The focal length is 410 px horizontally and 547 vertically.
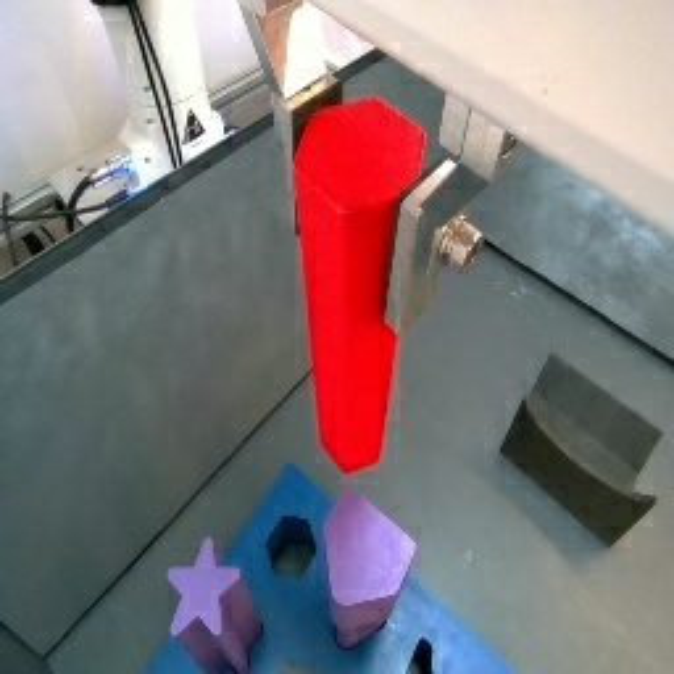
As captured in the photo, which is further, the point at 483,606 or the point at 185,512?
the point at 185,512

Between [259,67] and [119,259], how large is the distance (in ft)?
2.459

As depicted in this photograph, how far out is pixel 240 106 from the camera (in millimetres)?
922

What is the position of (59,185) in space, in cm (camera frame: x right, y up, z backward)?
(-47.3, 20.3, -71.6)

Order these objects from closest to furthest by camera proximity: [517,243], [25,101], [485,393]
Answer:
[485,393]
[517,243]
[25,101]

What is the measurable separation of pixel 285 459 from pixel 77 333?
22.2cm

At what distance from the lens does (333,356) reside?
16.5 cm

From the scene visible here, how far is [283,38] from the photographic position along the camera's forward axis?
0.117 meters

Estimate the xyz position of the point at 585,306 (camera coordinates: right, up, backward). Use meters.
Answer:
(0.348, 0.034, -0.554)

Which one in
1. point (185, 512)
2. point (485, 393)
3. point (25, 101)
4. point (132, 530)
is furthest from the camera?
point (25, 101)

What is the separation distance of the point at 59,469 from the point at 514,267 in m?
0.587

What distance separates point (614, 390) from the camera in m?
0.489

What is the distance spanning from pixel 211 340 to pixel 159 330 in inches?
2.11

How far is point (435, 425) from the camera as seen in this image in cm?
46.9

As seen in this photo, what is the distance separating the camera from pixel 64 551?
0.360 metres

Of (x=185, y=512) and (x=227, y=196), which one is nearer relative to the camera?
(x=185, y=512)

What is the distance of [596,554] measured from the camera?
1.296ft

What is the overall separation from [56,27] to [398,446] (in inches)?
28.96

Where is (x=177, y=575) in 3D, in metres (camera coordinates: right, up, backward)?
(-0.090, -0.106, -0.245)

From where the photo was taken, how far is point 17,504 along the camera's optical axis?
342 millimetres

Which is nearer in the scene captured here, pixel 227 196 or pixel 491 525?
pixel 491 525

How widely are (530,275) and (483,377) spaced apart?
0.562ft

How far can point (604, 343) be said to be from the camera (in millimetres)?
526
